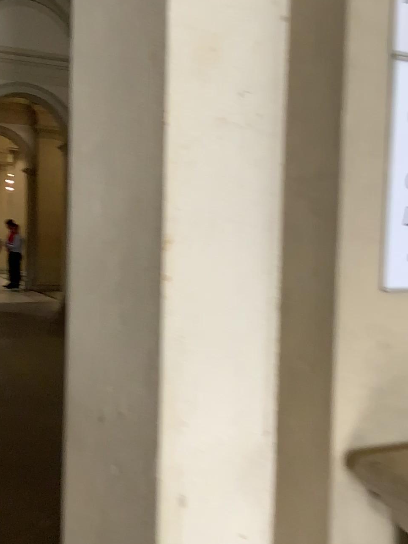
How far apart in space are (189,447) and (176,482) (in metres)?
0.06

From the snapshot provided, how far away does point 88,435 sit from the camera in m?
1.15

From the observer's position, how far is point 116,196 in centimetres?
115

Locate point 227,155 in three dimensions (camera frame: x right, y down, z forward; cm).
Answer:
(3, -16, 92)

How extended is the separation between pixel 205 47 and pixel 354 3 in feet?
0.67

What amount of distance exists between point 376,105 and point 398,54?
78 millimetres

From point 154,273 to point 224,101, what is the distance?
0.83ft

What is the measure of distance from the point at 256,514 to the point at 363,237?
42 cm

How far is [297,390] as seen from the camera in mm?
911

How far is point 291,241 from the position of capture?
894 millimetres

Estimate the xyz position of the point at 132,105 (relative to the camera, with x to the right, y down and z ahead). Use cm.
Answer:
(-10, -24, 99)

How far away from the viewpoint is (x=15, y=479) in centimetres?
359

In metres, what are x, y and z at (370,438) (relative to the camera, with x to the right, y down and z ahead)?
(0.22, 0.22, 0.88)

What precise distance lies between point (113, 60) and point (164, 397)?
2.01 feet

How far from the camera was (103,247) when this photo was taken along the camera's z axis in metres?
1.13

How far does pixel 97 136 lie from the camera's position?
3.85 ft

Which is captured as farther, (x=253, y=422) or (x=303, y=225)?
(x=253, y=422)

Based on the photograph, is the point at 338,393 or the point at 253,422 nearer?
the point at 338,393

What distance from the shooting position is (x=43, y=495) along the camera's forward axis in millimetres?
3352

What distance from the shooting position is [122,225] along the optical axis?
104 cm
